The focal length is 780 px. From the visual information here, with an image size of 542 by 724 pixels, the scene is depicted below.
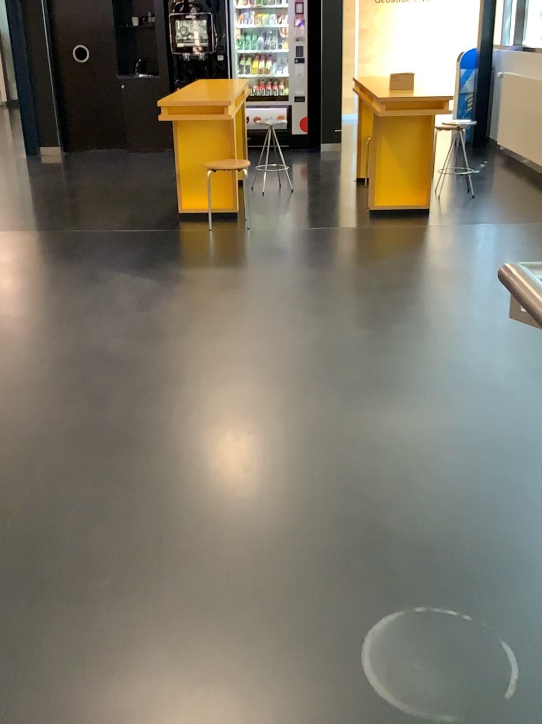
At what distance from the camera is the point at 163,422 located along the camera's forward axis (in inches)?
113

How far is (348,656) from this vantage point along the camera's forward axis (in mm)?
1798

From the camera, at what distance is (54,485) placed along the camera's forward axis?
2499mm

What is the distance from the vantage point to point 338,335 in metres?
3.67

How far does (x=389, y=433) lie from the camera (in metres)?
2.77

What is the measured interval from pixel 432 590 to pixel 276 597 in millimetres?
399

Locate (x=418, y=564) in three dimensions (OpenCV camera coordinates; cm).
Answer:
(39, 54, 209)

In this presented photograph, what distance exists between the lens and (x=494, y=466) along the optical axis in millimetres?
2535

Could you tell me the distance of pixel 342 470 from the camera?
2.55 meters

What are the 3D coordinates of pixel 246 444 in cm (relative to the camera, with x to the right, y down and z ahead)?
(-8, 29, 272)

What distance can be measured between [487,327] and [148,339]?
162 cm

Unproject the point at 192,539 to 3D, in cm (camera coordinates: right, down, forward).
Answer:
(-22, 50, 222)

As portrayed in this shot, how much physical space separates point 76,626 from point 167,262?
3.19 meters

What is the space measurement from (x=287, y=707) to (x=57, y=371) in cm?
203

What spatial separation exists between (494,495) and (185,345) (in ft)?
5.50

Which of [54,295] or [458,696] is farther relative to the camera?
[54,295]

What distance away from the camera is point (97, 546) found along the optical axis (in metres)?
2.19

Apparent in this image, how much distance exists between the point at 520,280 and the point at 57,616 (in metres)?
1.40

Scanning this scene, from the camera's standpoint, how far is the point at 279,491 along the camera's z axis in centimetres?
244
